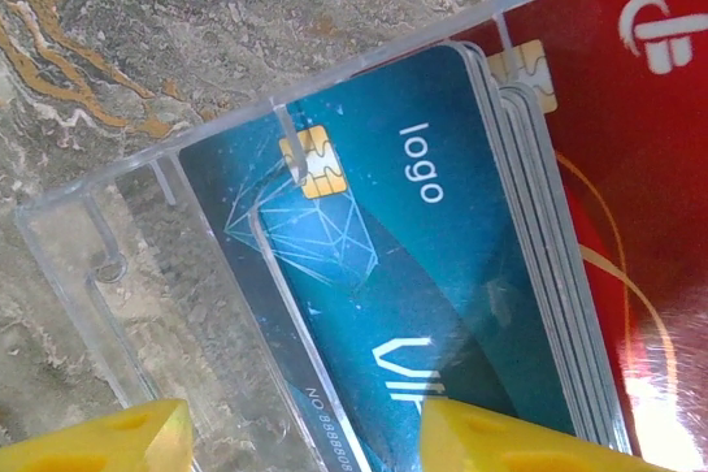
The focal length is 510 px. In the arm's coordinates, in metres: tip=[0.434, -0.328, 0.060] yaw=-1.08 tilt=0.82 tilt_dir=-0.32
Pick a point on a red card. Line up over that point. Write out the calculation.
Red card: at (643, 118)
Where the gripper would land: (206, 389)
Error right in the image ~ 0.022 m
Error up in the image ~ 0.050 m
Image right, in the arm's axes = (cos(yaw), sin(yaw)) = (cos(-1.08), sin(-1.08)) = (0.471, -0.882)
Image up, in the arm's axes = (-sin(yaw), cos(yaw)) = (0.882, 0.471)
Move = error right * image right + error up * image up = 0.022 * (0.471, -0.882) + 0.050 * (0.882, 0.471) = (0.054, 0.004) m
Target = tip + move = (0.434, -0.328) + (0.054, 0.004) = (0.488, -0.324) m
Distance to move = sqrt(0.054**2 + 0.004**2) = 0.054 m
Lined up to begin with (within 0.02 m)? 0.054 >= 0.02, so no
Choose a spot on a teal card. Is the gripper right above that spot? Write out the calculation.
Teal card: at (383, 273)
Where the gripper would land: (206, 389)
Error right in the image ~ 0.003 m
Error up in the image ~ 0.028 m
Image right, in the arm's axes = (cos(yaw), sin(yaw)) = (cos(-1.08), sin(-1.08)) = (0.471, -0.882)
Image up, in the arm's axes = (-sin(yaw), cos(yaw)) = (0.882, 0.471)
Move = error right * image right + error up * image up = 0.003 * (0.471, -0.882) + 0.028 * (0.882, 0.471) = (0.026, 0.011) m
Target = tip + move = (0.434, -0.328) + (0.026, 0.011) = (0.460, -0.317) m
Distance to move = sqrt(0.026**2 + 0.011**2) = 0.028 m
Lined up (within 0.02 m)? 0.028 >= 0.02, so no
